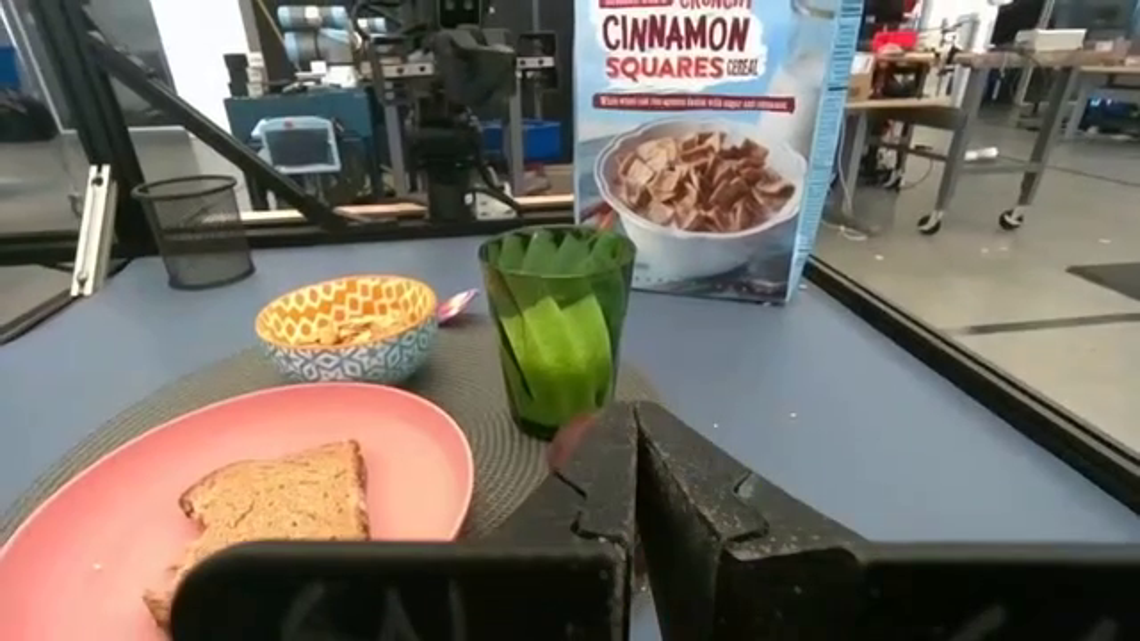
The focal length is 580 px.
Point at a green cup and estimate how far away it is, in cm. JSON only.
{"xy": [553, 260], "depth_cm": 37.3}
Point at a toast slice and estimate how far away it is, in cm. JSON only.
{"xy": [291, 497], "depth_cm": 28.7}
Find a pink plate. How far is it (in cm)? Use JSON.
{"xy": [89, 551], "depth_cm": 25.7}
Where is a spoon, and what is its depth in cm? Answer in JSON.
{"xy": [456, 303], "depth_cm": 49.9}
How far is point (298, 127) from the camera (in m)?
2.495
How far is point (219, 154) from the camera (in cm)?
64.1
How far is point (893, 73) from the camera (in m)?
3.233
